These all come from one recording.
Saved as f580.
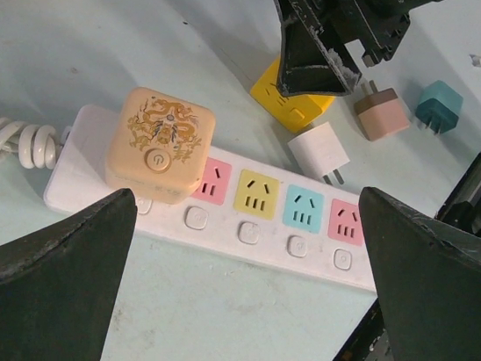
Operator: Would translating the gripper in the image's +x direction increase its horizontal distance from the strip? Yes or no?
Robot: No.
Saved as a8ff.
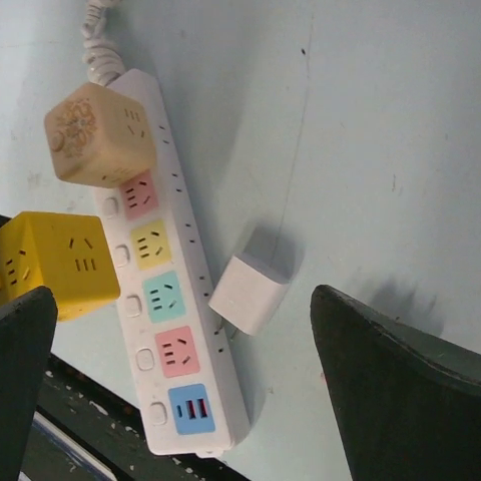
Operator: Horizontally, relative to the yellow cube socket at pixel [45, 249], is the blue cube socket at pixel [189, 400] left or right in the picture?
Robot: right
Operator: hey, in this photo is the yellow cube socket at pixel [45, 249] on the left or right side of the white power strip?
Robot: left
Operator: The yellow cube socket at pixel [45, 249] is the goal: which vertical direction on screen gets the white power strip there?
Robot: up
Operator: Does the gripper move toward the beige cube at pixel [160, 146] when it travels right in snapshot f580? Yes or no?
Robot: No.
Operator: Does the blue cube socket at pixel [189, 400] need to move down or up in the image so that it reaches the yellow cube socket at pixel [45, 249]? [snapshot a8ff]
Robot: up
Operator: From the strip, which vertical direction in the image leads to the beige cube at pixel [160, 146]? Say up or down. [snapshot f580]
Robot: up
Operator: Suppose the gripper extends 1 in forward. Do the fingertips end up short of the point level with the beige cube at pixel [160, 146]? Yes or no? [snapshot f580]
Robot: Yes.
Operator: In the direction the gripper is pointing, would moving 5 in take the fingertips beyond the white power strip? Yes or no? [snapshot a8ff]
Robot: Yes.
